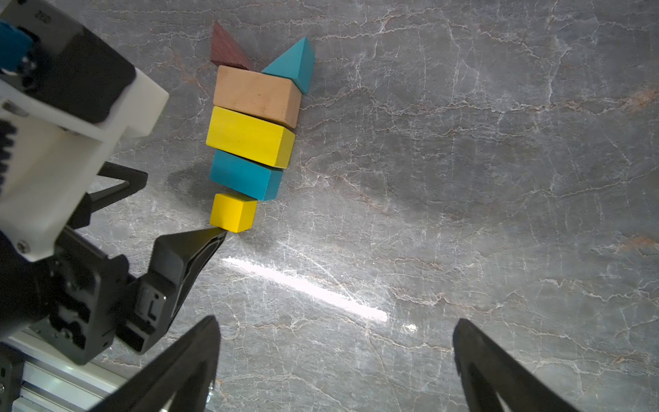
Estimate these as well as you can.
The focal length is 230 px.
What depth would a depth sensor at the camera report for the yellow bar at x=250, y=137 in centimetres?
18.0 centimetres

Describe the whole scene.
A grey, marble-patterned surface with pale veins fills most of the view. Toward the upper left, two triangular blocks, a tan block, a yellow block, a teal block and a small yellow block are lined up. A black and white robot arm with a gripper reaches in from the left, and two dark fingers show at the bottom edge.

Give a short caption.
Colored blocks beside a robot gripper

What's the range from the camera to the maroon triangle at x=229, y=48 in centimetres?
18.0 centimetres

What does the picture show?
Colorful blocks are arranged in a column on a grey marble-patterned surface, with a robot arm and gripper parts at the left and bottom edges.

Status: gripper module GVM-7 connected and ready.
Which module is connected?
GVM-7

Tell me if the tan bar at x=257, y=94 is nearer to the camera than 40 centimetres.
yes

